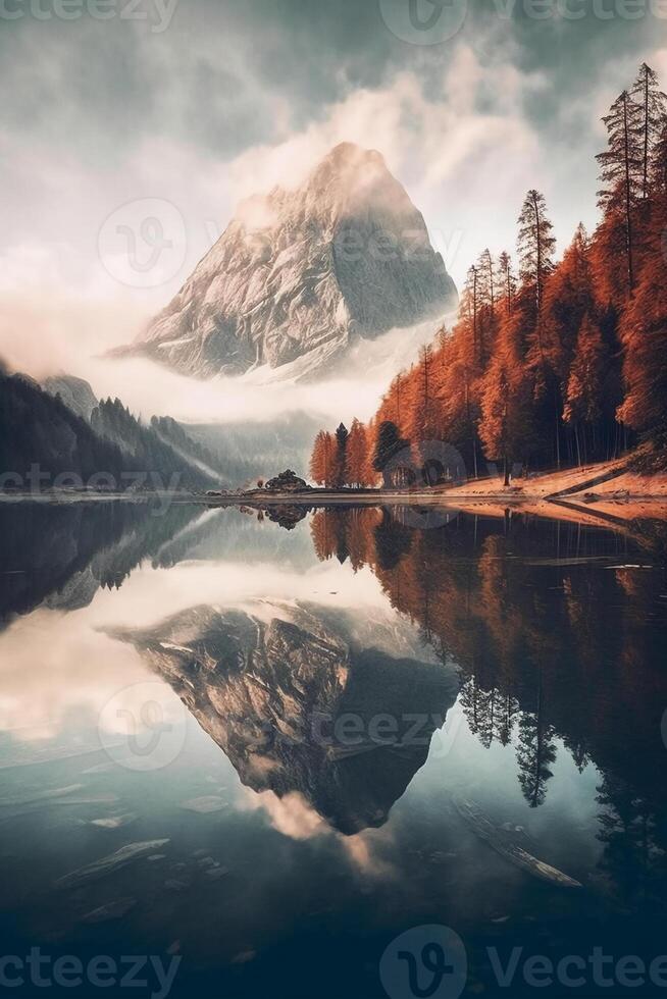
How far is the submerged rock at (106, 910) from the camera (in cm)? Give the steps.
Endpoints: (82, 915), (135, 905)
Actual span ≈ 27.5 cm
Apparent span = √((135 − 82)² + (915 − 905)²) = 54 px
Focal length ≈ 610 px
Depth = focal length × actual span / apparent span = 610 × 27.5 / 54 = 310.6 cm
